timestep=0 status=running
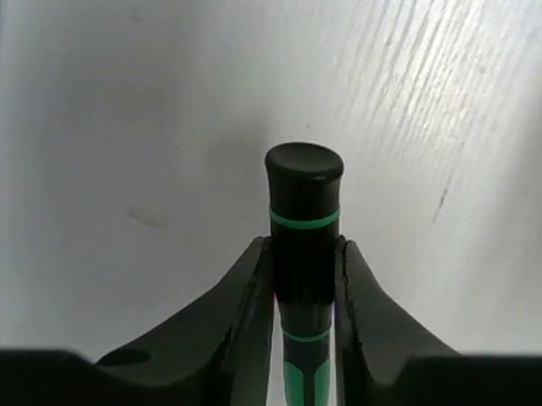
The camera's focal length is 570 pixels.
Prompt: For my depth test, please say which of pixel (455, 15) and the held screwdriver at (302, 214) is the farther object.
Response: Pixel (455, 15)

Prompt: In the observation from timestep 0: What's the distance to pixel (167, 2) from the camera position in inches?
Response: Roughly 7.2 inches

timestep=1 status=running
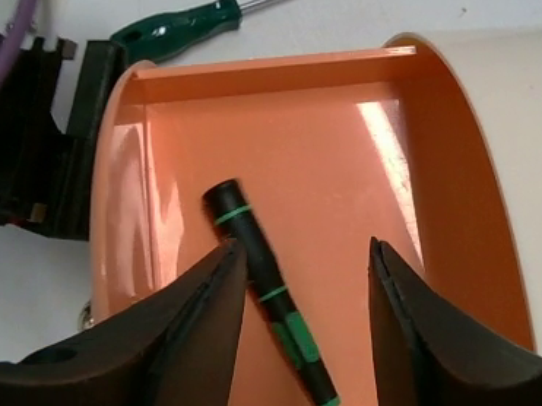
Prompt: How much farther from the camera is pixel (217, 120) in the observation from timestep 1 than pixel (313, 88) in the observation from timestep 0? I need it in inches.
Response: 2.1 inches

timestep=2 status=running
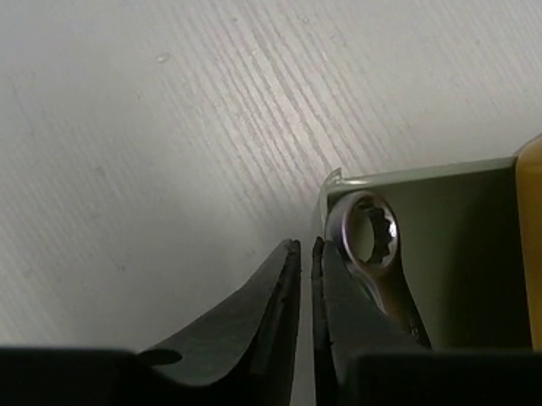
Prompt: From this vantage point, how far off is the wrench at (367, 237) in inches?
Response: Roughly 6.0 inches

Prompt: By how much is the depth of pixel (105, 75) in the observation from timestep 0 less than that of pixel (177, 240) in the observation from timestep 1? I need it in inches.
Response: 1.4 inches

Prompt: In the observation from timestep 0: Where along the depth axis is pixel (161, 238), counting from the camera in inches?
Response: Roughly 8.3 inches

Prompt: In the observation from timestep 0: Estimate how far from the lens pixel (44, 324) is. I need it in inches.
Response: Roughly 8.9 inches

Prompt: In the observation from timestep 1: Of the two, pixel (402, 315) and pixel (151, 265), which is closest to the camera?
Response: Pixel (402, 315)

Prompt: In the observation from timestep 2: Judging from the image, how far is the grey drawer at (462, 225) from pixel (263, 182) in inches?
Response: Roughly 4.2 inches

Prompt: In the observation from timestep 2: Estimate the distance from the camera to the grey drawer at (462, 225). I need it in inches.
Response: Roughly 6.2 inches

